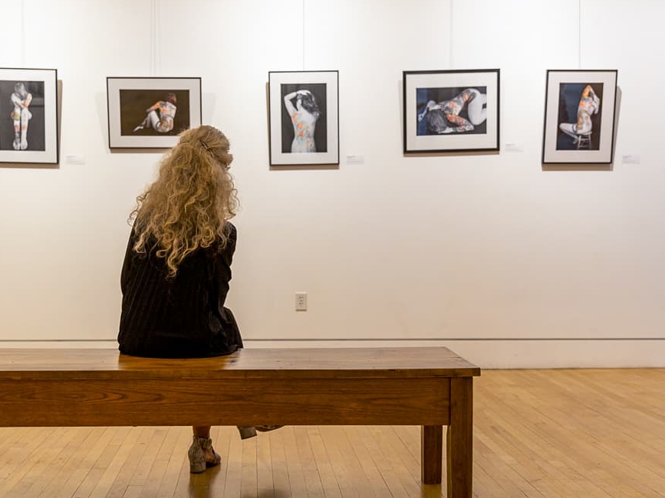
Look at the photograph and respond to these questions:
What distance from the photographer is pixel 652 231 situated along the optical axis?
6.24 meters

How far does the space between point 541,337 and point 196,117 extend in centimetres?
329

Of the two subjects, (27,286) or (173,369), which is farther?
(27,286)

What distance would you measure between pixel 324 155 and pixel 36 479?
3.51 meters

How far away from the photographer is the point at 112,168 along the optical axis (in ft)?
19.4

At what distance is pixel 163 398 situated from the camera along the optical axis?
8.67ft

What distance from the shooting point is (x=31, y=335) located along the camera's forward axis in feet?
19.2

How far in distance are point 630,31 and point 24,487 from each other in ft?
18.3

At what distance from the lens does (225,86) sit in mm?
5971

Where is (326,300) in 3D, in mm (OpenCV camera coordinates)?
(-52, 418, 6036)

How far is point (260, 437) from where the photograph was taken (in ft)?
13.3

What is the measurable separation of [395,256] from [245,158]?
144cm

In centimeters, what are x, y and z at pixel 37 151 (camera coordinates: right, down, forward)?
(-235, -78, 584)

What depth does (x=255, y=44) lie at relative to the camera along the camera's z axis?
19.6 ft

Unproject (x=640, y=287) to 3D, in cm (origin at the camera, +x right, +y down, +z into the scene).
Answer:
(250, 32, 622)

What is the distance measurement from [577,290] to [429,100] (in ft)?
6.40

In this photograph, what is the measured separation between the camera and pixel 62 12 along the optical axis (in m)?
5.87

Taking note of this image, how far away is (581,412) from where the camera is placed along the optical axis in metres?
4.65

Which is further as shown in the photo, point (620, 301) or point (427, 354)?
point (620, 301)

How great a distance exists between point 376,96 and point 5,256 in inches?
128
